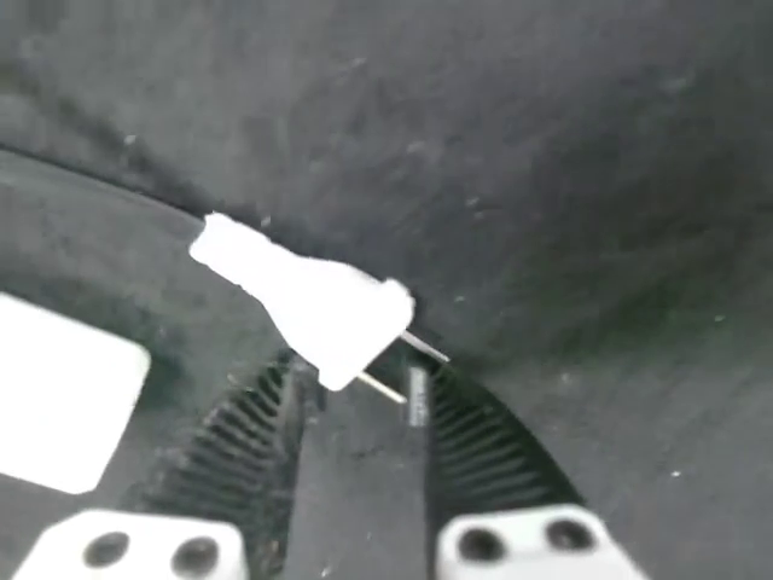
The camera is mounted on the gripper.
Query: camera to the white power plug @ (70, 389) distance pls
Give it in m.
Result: The depth is 0.115 meters.
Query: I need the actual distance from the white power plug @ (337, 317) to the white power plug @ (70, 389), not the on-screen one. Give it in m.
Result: They're about 0.059 meters apart.
